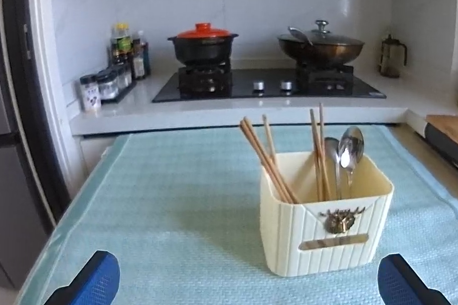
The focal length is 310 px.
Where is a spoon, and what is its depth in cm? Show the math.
Location: (350, 146)
Opposite edges: (348, 190), (353, 126)
Apparent size = sqrt((353 - 348)**2 + (190 - 126)**2) = 64 px
True size ~ 9.3 cm
Distance = focal length * true size / apparent size = 310 * 9.3 / 64 = 45.0 cm
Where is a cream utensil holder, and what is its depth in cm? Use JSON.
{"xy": [314, 237], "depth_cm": 36.6}
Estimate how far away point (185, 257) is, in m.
0.438
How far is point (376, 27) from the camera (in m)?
1.256
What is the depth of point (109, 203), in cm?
55.2
